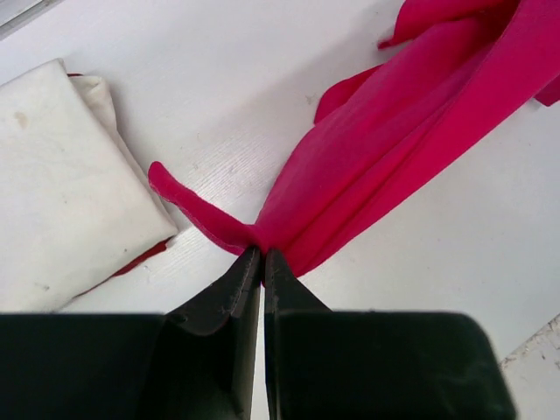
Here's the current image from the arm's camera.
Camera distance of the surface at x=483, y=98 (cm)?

18.6

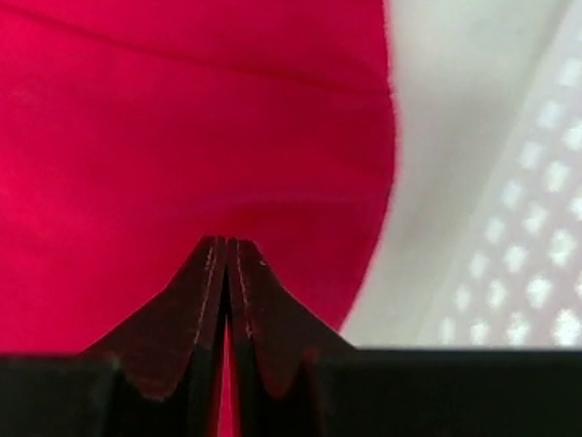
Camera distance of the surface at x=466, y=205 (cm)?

18.7

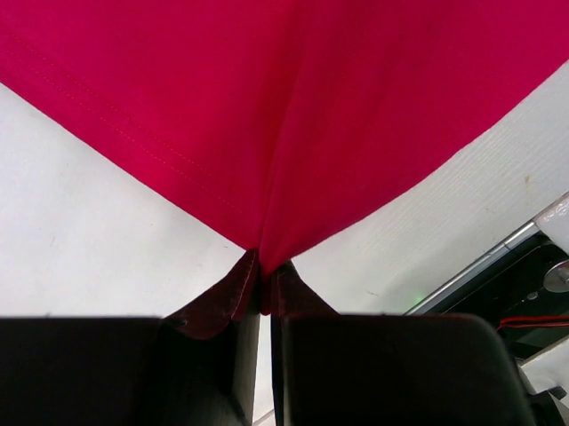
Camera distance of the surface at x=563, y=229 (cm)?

21.5

